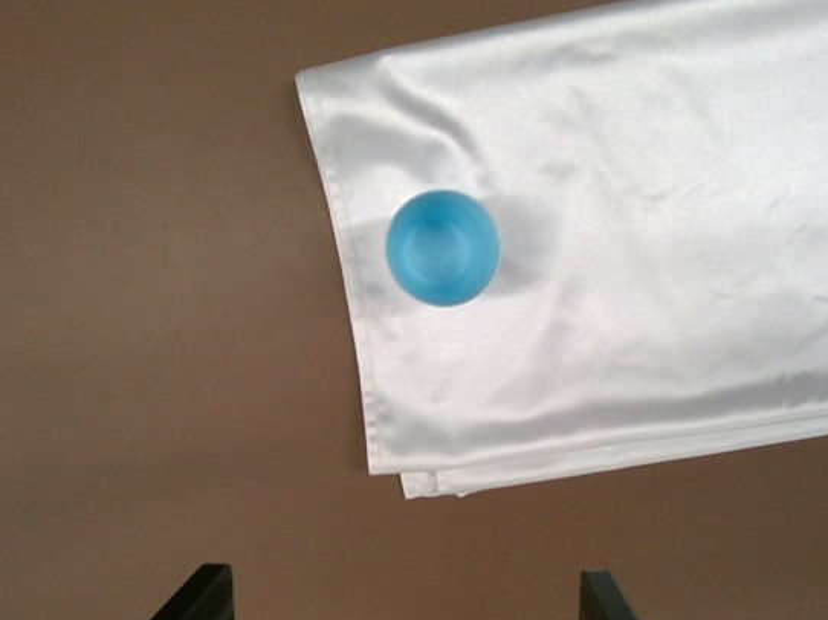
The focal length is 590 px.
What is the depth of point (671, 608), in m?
0.530
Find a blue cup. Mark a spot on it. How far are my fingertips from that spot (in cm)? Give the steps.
Where the fingertips would meet: at (407, 596), depth ~ 16.4 cm
Blue cup: at (440, 249), depth ~ 37.7 cm
Ahead = object depth - fingertip depth = 37.7 - 16.4 = 21.3 cm
Right of the fingertips ~ 0.8 cm
Down from the fingertips ~ -14.1 cm
Distance = sqrt(ahead**2 + right**2 + down**2) = sqrt(21.3**2 + 0.8**2 + (-14.1)**2) = 25.6 cm
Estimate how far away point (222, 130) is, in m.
0.454
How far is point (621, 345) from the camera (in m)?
0.478
